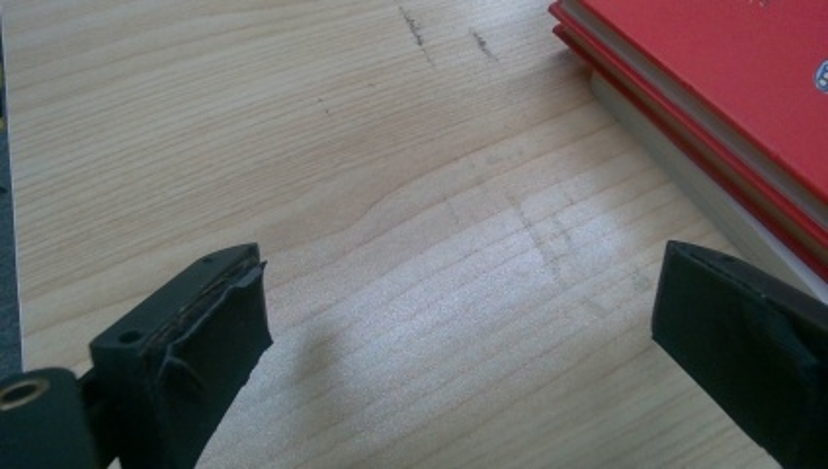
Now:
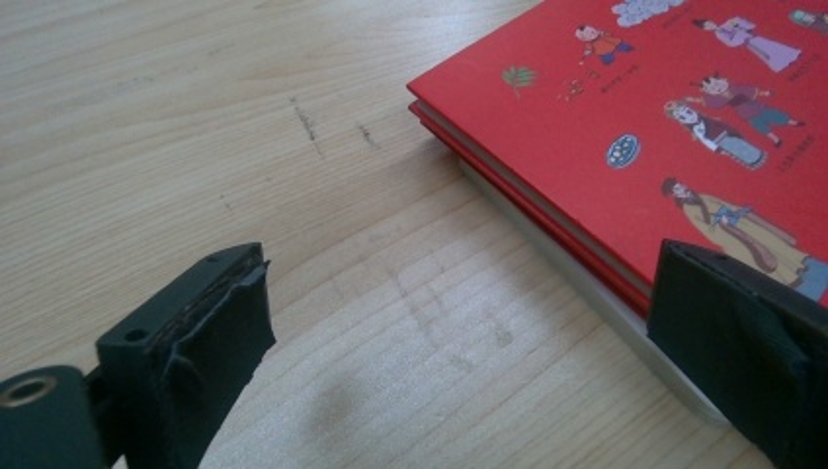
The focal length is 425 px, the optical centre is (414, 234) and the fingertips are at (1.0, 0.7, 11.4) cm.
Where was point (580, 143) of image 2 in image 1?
[779, 59]
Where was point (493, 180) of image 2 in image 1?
[646, 103]
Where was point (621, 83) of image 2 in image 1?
out of view
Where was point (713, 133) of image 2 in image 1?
out of view
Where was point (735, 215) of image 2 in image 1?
out of view
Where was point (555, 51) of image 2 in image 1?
out of view
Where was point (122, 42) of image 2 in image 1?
out of view
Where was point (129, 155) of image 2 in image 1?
[218, 47]
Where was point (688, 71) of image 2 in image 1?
out of view
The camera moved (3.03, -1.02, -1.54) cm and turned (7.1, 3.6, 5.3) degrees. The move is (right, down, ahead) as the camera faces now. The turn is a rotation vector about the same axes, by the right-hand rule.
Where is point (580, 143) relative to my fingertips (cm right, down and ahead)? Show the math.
Match in image 1: (779, 59)
Lens distortion: small
With the camera's turn undone = (779, 59) rotated by (-7.1, -3.6, -5.3) degrees = (707, 96)
Disparity in x = 707 − 580 = 127 px
Pixels from centre = 707 − 414 = 293 px
Depth = (focal length × move right − pixels from centre × move ahead) ÷ disparity = (425 × 3.03 − 293 × (-1.54)) ÷ 127 = (1287.75 − (-451.22)) ÷ 127 = 1738.97 ÷ 127 = 13.7 cm
Right of the camera = (x − centre x) × depth ÷ focal length = (580 − 414) × 13.7 ÷ 425 = 5.4 cm
Down from the camera = (y − centre y) × depth ÷ focal length = (143 − 234) × 13.7 ÷ 425 = -2.9 cm
From the fingertips = (right, down, depth) − fingertips = (5.4, -2.9, 13.7) − (1.0, 0.7, 11.4) = (4.4, -3.6, 2.3) cm
Between the fingers? no
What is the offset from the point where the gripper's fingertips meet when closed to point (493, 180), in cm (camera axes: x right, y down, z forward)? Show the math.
Match in image 1: (646, 103)
Lens distortion: small
With the camera's turn undone = (646, 103) rotated by (-7.1, -3.6, -5.3) degrees = (596, 144)
Disparity in x = 596 − 493 = 103 px
Pixels from centre = 596 − 414 = 182 px
Depth = (focal length × move right − pixels from centre × move ahead) ÷ disparity = (425 × 3.03 − 182 × (-1.54)) ÷ 103 = (1287.75 − (-280.28)) ÷ 103 = 1568.03 ÷ 103 = 15.2 cm
Right of the camera = (x − centre x) × depth ÷ focal length = (493 − 414) × 15.2 ÷ 425 = 2.8 cm
Down from the camera = (y − centre y) × depth ÷ focal length = (180 − 234) × 15.2 ÷ 425 = -1.9 cm
From the fingertips = (right, down, depth) − fingertips = (2.8, -1.9, 15.2) − (1.0, 0.7, 11.4) = (1.8, -2.6, 3.8) cm
Between the fingers? no
